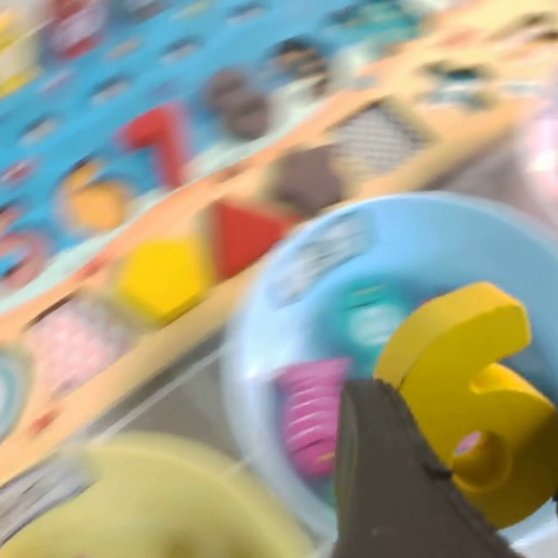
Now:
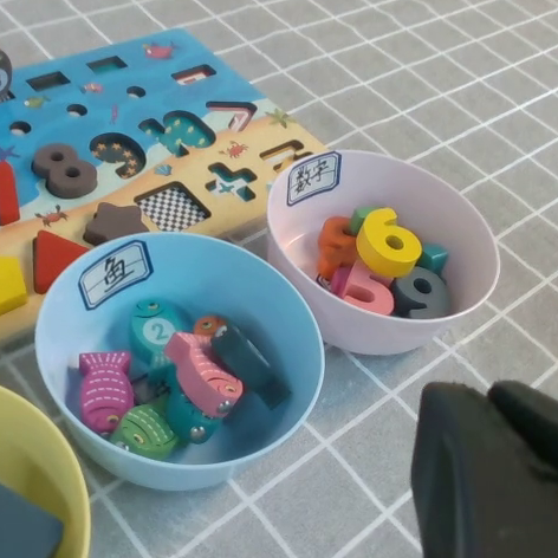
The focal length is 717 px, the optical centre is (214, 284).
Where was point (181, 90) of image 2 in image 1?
out of view
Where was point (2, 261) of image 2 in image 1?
[180, 243]
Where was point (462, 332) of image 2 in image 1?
out of view
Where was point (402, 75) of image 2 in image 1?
out of view
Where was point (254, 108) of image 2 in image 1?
out of view
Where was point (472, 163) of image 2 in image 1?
out of view
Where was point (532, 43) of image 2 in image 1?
out of view
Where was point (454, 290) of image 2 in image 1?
out of view
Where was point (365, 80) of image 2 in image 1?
out of view
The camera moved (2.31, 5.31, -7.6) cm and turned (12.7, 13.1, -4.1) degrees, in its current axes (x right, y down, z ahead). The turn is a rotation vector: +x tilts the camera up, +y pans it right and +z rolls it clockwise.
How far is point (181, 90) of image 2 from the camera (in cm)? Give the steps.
Match in image 1: out of view, so can't triangulate
Estimated depth ≈ 47.4 cm
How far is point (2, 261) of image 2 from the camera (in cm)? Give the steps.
Match in image 1: (180, 243)
Lens distortion: small
With the camera's turn undone = (180, 243) rotated by (-12.7, -13.1, 4.1) degrees = (6, 397)
Shift in y = 397 - 261 = 136 px
Pixels from centre = 397 - 284 = 113 px
Depth = (focal length × move down - pixels from centre × move ahead) / shift = (717 × 5.31 - 113 × (-7.6)) / 136 = (3807.27 - (-858.8)) / 136 = 4666.07 / 136 = 34.3 cm
